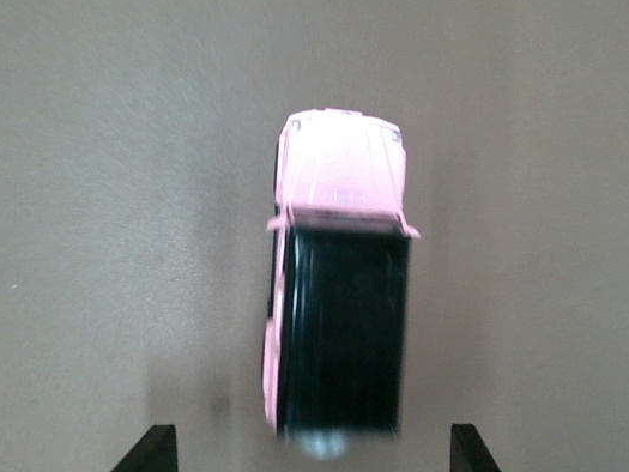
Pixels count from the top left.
### Does the spot at (x=11, y=392) lie farther from the camera than the jeep located at (x=338, y=288)?
yes

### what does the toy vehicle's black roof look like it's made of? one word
Plastic

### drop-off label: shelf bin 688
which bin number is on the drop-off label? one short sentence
The drop-off label says bin 688.

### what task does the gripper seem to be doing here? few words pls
picking up a toy car

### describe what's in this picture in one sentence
A pink toy jeep with a black roof sits on a plain grey surface, seen from above, with two dark gripper fingertips at the bottom edge.

### Depth to the spot at (x=79, y=418), please. (in centimeters)
19.2

